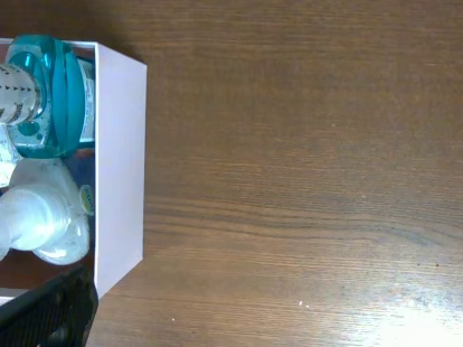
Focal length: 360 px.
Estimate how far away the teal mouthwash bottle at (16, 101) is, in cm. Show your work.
Real span ≈ 6.5 cm
Opposite edges: (16, 38), (16, 147)
Apparent span = 147 − 38 = 109 px
Distance = focal length × real span ÷ apparent span = 360 × 6.5 ÷ 109 = 21.5 cm
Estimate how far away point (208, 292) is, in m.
0.359
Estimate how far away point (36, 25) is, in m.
0.347
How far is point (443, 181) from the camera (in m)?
0.342
